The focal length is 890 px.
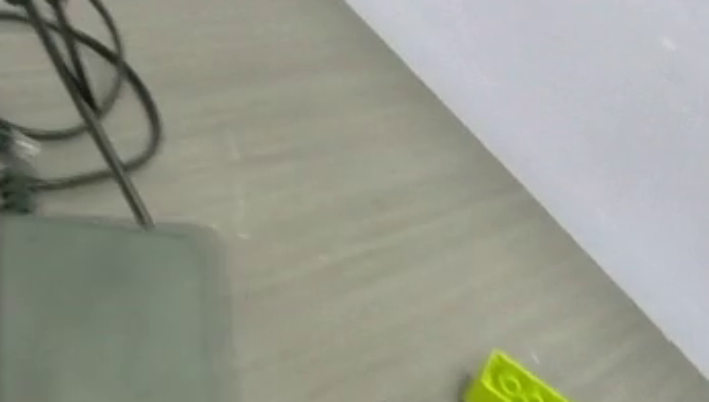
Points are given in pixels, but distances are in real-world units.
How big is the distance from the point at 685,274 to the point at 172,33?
40.3 centimetres

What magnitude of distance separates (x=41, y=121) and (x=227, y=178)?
0.375 feet

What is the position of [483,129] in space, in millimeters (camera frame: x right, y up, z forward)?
(100, 56, 763)

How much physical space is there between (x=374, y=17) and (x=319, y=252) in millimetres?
346

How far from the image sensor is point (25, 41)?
0.526 metres

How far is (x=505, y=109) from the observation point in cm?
74.9

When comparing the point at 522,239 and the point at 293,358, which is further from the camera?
the point at 522,239

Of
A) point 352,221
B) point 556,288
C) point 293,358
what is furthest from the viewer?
point 556,288

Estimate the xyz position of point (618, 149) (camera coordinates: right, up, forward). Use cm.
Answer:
(18.8, 3.4, 70.1)

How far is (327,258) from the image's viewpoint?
52.5cm

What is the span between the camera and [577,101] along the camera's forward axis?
0.714 m

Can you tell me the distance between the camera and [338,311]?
49.5 cm

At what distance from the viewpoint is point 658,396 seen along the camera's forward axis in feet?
1.970

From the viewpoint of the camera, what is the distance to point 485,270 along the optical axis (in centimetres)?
60.2

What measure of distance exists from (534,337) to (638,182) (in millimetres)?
179

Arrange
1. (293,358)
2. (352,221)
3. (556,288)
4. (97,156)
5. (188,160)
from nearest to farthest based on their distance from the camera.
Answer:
(293,358)
(97,156)
(188,160)
(352,221)
(556,288)

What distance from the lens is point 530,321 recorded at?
1.921ft

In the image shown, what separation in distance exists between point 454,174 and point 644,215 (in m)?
0.143

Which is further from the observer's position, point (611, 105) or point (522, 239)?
point (611, 105)

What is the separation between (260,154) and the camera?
0.566m

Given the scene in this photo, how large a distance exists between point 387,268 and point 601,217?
23.2 cm

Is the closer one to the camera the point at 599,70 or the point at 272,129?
the point at 272,129

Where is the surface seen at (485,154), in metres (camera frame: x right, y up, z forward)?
(0.096, 0.034, 0.717)
